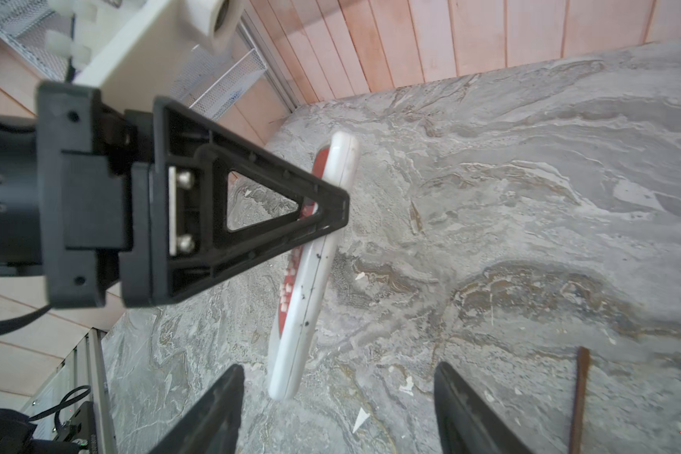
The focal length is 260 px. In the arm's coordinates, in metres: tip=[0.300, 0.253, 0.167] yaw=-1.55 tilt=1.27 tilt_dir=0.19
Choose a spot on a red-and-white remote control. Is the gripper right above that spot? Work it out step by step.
Red-and-white remote control: pixel (305, 290)
Spot straight below the gripper: (434, 435)
Gap right in the picture ≈ -0.017 m
Gap up in the picture ≈ 0.039 m
Picture right, in the arm's axes = (cos(yaw), sin(yaw)) = (cos(-1.55), sin(-1.55)) = (0.021, -1.000)
Picture up, in the arm's axes = (-sin(yaw), cos(yaw)) = (1.000, 0.021)
Move = gap right * picture right + gap up * picture up = -0.017 * (0.021, -1.000) + 0.039 * (1.000, 0.021) = (0.039, 0.018) m
Goal = tip + move = (0.300, 0.253) + (0.039, 0.018) = (0.339, 0.271) m
Length of the move = sqrt(0.039^2 + 0.018^2) = 0.043 m
Lined up (within 0.02 m)? 0.043 >= 0.02, so no
